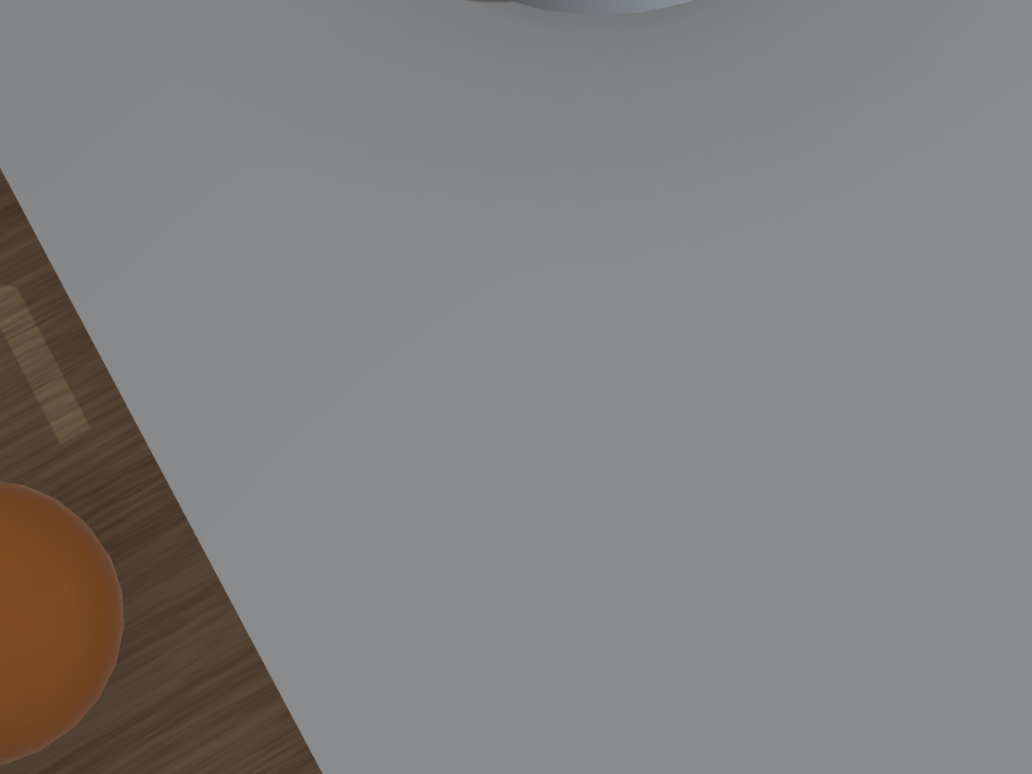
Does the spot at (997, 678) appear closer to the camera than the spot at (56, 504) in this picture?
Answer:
yes
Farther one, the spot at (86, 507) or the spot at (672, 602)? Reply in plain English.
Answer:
I'd go with the spot at (86, 507).
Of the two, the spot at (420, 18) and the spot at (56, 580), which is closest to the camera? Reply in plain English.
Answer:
The spot at (420, 18).
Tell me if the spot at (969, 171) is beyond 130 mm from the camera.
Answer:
yes
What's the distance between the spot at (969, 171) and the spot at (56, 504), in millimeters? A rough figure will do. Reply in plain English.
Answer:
My estimate is 327 mm.
